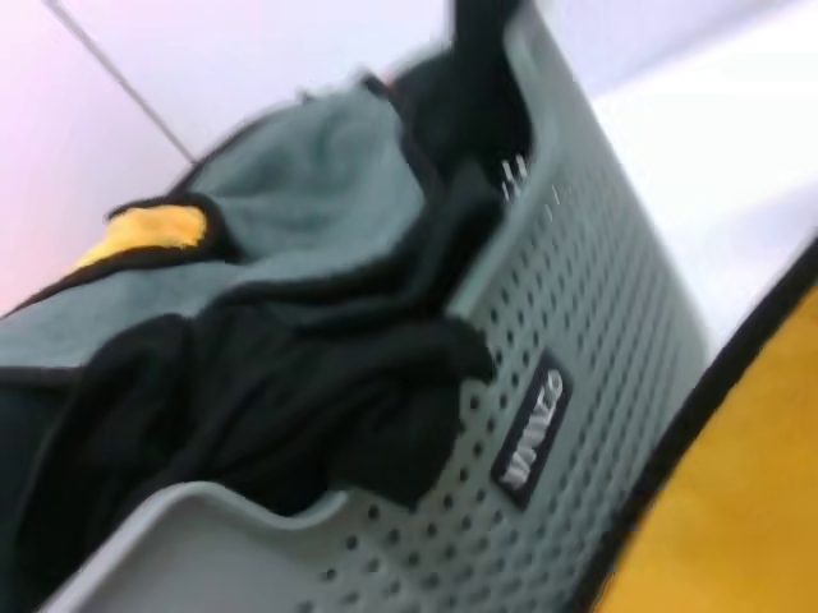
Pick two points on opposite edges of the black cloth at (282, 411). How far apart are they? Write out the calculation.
Actual span ≈ 12.1 cm
Endpoints: (36, 472), (491, 361)
Apparent span = √((491 − 36)² + (472 − 361)²) = 468 px
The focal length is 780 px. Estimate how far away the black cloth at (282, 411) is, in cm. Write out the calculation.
Distance = focal length × actual span ÷ apparent span = 780 × 12.1 ÷ 468 = 20.2 cm
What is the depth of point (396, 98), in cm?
35.1
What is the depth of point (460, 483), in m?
0.241
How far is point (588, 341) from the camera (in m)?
0.301
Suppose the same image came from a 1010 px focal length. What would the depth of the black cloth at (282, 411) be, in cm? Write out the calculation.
Distance = focal length × actual span ÷ apparent span = 1010 × 12.1 ÷ 468 = 26.1 cm
